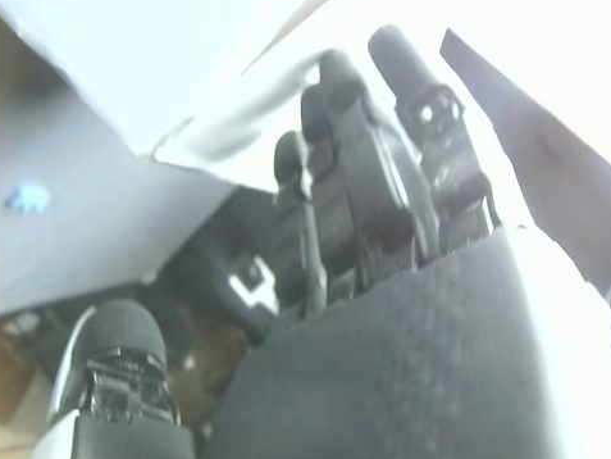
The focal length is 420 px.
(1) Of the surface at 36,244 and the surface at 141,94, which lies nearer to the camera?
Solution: The surface at 141,94
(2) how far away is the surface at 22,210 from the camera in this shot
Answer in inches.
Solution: 15.5 in
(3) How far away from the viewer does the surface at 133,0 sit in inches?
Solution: 5.3 in
